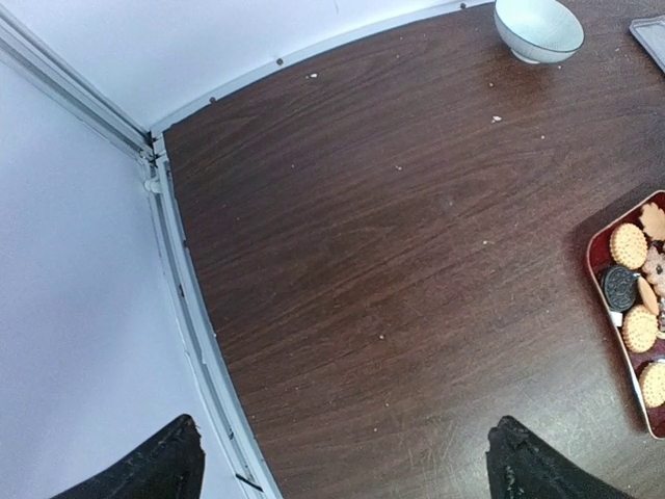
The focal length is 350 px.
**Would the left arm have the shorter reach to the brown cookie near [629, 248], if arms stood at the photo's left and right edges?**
no

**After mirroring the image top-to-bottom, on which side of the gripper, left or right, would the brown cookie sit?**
right

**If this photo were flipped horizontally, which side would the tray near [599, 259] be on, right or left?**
left

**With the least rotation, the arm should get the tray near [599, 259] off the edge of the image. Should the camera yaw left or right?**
left

